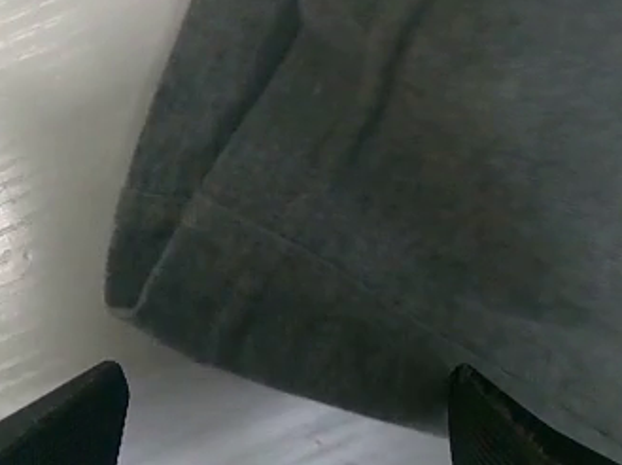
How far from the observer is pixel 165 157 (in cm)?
14.6

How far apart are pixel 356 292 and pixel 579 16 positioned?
0.228ft

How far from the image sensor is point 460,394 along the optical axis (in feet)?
0.436

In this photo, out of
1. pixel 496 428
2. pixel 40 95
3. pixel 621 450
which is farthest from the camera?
pixel 621 450

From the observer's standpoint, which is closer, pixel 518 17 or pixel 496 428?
pixel 496 428

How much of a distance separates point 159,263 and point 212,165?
0.072 feet

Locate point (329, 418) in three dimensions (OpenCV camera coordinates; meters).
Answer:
(0.004, 0.042, 0.166)

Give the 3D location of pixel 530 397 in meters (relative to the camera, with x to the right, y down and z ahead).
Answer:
(0.048, 0.036, 0.159)

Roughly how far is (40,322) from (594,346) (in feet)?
0.385

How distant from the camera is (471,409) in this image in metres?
0.123

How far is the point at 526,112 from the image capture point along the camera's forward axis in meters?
0.149

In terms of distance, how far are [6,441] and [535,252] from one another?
107 millimetres

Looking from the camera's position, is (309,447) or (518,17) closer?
(518,17)

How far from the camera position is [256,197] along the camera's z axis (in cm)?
14.7

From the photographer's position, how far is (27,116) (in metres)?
0.142

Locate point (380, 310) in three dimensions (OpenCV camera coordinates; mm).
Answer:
(14, 16, 151)

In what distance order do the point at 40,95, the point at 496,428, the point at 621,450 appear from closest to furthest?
the point at 496,428
the point at 40,95
the point at 621,450

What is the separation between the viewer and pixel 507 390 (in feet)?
0.519

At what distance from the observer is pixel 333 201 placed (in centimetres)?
14.8

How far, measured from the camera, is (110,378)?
0.137 meters

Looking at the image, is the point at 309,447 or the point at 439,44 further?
the point at 309,447

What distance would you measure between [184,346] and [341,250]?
3.8 centimetres

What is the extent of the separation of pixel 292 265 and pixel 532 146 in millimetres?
54
